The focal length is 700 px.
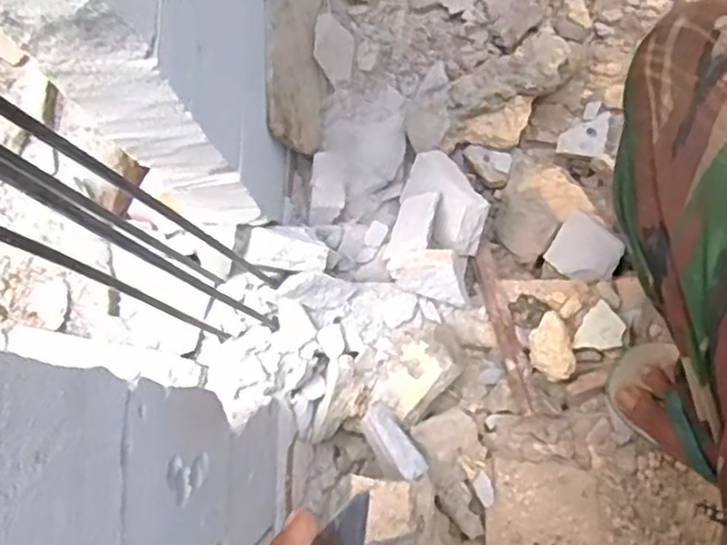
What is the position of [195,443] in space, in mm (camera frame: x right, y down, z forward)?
(-118, 121, 501)

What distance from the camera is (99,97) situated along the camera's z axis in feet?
1.559

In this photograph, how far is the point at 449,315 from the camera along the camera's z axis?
78.0 cm

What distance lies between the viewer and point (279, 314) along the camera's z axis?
777 mm

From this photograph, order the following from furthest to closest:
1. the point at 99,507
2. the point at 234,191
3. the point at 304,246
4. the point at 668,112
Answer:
the point at 304,246, the point at 234,191, the point at 668,112, the point at 99,507

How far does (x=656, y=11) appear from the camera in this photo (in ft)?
2.788

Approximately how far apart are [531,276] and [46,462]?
2.189 feet

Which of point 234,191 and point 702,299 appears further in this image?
point 234,191

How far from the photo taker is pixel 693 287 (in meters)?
0.416

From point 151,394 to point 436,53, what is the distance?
619 millimetres

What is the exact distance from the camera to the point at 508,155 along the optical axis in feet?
2.827

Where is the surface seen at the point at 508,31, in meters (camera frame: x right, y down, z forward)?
(0.176, -0.292, 0.834)

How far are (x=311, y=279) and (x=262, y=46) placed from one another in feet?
0.798

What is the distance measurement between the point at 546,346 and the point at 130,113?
0.484 m

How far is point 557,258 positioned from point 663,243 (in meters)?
0.413

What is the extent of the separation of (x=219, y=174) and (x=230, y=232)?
13.3 centimetres

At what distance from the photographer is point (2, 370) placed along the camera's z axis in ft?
0.887

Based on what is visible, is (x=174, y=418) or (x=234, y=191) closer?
(x=174, y=418)

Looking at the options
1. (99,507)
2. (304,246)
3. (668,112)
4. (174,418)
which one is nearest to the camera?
(99,507)

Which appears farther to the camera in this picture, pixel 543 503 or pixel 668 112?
pixel 543 503

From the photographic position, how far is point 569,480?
2.329 feet

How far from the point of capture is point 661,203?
41.2 centimetres

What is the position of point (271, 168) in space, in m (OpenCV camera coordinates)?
(-0.101, -0.114, 0.775)
